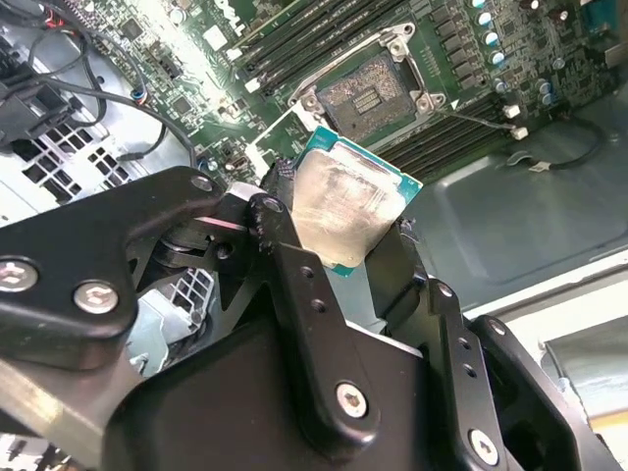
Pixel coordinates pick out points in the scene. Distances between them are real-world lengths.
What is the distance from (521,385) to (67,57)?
33.9 cm

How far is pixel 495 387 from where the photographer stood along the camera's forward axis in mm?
102

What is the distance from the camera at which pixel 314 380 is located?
0.063 metres

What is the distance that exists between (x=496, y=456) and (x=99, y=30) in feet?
1.064

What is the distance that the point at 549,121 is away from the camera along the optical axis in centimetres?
29.9

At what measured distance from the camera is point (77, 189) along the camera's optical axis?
283mm

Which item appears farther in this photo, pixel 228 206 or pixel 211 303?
pixel 211 303

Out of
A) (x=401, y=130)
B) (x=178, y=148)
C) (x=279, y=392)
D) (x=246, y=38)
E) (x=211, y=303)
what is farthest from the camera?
(x=211, y=303)

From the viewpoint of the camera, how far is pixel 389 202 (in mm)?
143

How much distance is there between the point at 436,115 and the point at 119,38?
236 mm

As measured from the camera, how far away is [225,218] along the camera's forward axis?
0.350 ft

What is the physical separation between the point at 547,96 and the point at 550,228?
0.109 metres

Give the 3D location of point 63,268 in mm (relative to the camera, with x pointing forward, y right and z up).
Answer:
(62, -40, -6)

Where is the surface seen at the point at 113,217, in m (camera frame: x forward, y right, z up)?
(0.077, -0.040, 0.003)

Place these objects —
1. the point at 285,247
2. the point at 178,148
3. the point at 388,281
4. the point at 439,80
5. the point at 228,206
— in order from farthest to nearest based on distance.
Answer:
1. the point at 178,148
2. the point at 439,80
3. the point at 388,281
4. the point at 228,206
5. the point at 285,247

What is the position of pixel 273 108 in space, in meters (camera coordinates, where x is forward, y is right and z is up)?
(0.298, -0.030, 0.096)

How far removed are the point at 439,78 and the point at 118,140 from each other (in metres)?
0.264

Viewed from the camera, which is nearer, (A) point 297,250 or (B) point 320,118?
(A) point 297,250

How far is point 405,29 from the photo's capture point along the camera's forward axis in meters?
0.264

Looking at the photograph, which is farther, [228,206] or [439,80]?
[439,80]

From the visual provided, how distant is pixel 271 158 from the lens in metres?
0.322

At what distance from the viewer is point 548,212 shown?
0.809ft

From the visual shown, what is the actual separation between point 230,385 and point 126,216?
0.041m
